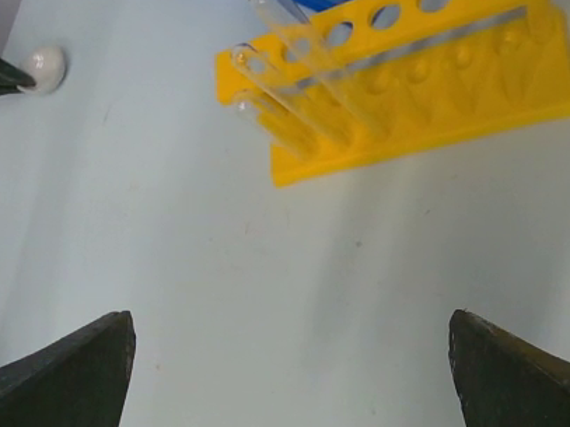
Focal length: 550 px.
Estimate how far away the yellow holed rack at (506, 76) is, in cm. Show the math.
True span ≈ 23.8 cm
Edge pixels: (221, 102), (563, 19)
Span in pixels = sqrt((563 - 221)^2 + (102 - 19)^2) = 352 px
Depth = focal length * true span / span in pixels = 550 * 23.8 / 352 = 37.2 cm
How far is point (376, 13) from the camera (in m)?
0.349
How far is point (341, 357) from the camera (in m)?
0.410
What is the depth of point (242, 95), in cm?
38.0
